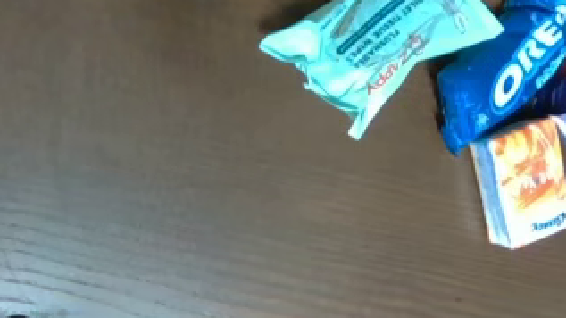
- Which is more close to camera, the surface at (49,256) or the surface at (452,188)?
= surface at (49,256)
- What's the straight distance from the surface at (286,8) over to the surface at (302,22) (inches)?
= 1.2
- camera to the surface at (286,8) distance pls
Answer in inches.
= 13.4
- Length of the straight line joining the surface at (166,233) and the surface at (49,256) (inches)?
= 2.5
- If you stretched a string from the surface at (66,292) straight to the surface at (452,188), how long would it be (inches)?
= 9.5
- Camera-to-surface at (45,218) range (inches)?
= 12.5
- How far is the surface at (166,233) from where the picture was taken (inches)?
= 13.1
- Along the viewing direction, how far away is the surface at (66,292) (inches)?
= 12.7
